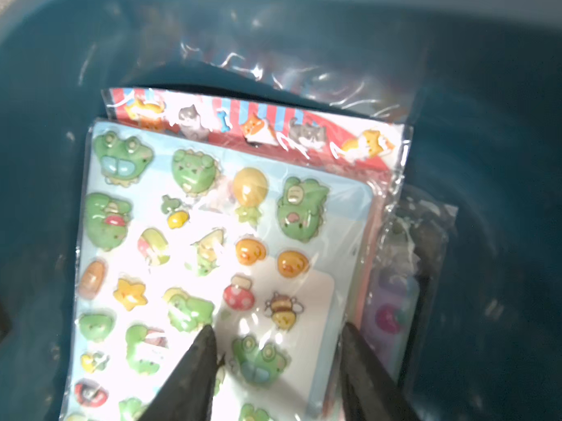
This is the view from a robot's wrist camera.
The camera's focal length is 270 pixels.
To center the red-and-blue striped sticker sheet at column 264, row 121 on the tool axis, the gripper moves 0.6 cm to the left and 6.6 cm up.
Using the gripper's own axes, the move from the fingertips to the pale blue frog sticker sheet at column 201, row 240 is 2.8 cm to the left, 3.1 cm up and 1.2 cm forward.
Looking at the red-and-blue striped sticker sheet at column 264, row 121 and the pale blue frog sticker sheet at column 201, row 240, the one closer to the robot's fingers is the pale blue frog sticker sheet.
